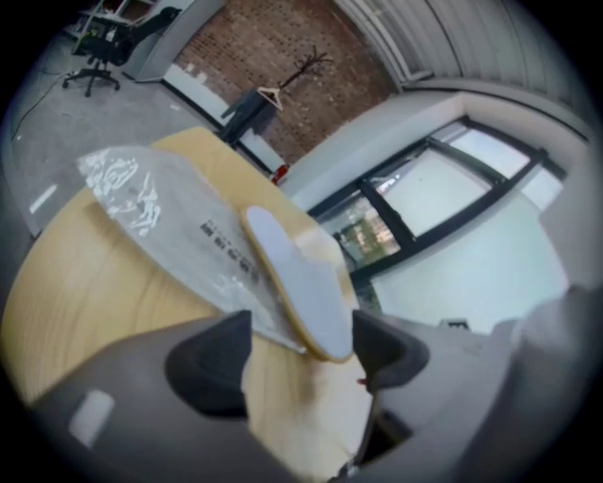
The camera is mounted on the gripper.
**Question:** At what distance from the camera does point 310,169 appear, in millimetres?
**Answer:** 1539 millimetres

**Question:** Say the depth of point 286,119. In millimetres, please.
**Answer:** 1694 millimetres

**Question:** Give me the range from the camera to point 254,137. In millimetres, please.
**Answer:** 1816 millimetres

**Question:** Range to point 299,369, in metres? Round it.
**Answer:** 0.15 metres

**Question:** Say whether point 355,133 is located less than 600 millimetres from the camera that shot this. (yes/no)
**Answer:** no

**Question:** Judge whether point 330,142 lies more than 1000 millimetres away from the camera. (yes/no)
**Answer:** yes

